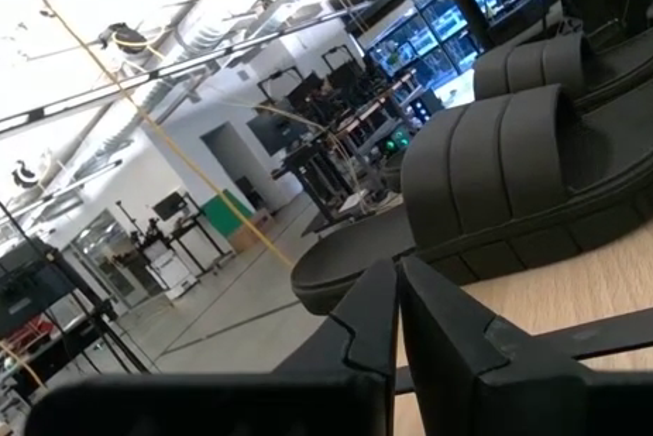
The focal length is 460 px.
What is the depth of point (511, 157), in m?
0.176
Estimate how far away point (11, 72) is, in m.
3.544
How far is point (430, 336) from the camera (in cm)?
7.8
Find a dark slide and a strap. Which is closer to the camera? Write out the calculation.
Dark slide: pixel (536, 179), depth ≈ 17.0 cm
Strap: pixel (518, 68), depth ≈ 28.4 cm
Depths: 17.0 < 28.4
Closer: dark slide
